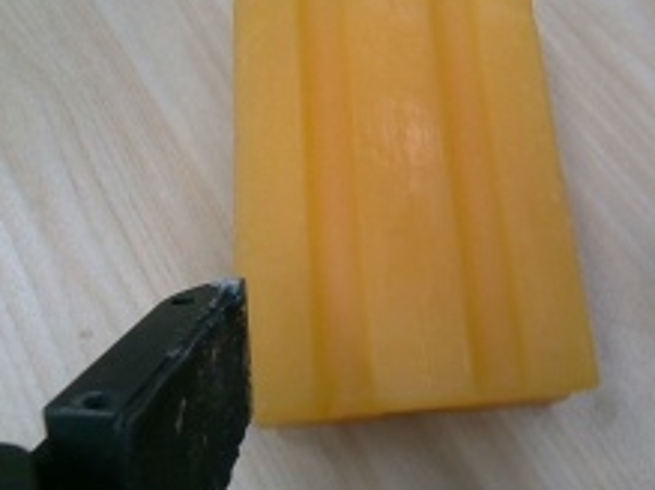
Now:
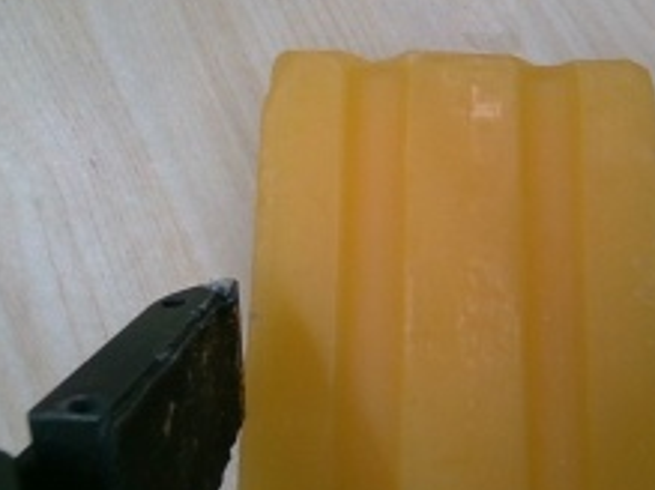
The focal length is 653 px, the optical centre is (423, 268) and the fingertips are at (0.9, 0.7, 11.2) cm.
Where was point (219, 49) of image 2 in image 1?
out of view
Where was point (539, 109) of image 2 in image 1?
[443, 2]
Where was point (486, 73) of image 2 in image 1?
out of view
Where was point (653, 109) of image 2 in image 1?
out of view
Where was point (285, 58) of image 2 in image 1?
out of view
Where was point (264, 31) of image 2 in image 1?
out of view
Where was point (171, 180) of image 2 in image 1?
[162, 96]
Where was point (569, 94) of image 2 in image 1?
out of view
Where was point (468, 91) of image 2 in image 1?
out of view
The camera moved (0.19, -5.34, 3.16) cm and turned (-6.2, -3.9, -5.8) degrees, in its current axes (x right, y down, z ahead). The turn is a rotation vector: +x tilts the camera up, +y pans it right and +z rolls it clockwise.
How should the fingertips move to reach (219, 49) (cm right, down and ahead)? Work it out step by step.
Same point in image 1: out of view, so can't triangulate
Estimated depth ≈ 14.8 cm
Right of the camera = (x − centre x) × depth / focal length = (219 − 423) × 14.8 / 653 = -4.6 cm
Down from the camera = (y − centre y) × depth / focal length = (49 − 268) × 14.8 / 653 = -5.0 cm
Offset = (right, down, depth) − fingertips = (-4.6, -5.0, 14.8) − (0.9, 0.7, 11.2) = (-5.5, -5.7, 3.6) cm
Would the fingertips close on that exact spot? no
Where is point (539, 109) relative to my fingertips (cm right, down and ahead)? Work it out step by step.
Same point in image 1: (443, 2)
Lens distortion: small
Corrected for the turn = (443, 2) rotated by (6.2, 3.9, 5.8) degrees = (522, -80)
Parallax in y = -80 − 109 = -189 px
Pixels from centre = -80 − 268 = -348 px
Depth = (focal length × move down − pixels from centre × move ahead) / parallax = (653 × (-5.34) − (-348) × 3.16) / (-189) = (-3487.02 − (-1099.68)) / (-189) = -2387.34 / (-189) = 12.6 cm
Right of the camera = (x − centre x) × depth / focal length = (539 − 423) × 12.6 / 653 = 2.2 cm
Down from the camera = (y − centre y) × depth / focal length = (109 − 268) × 12.6 / 653 = -3.1 cm
Offset = (right, down, depth) − fingertips = (2.2, -3.1, 12.6) − (0.9, 0.7, 11.2) = (1.3, -3.8, 1.4) cm
Would the fingertips close on that exact spot? no
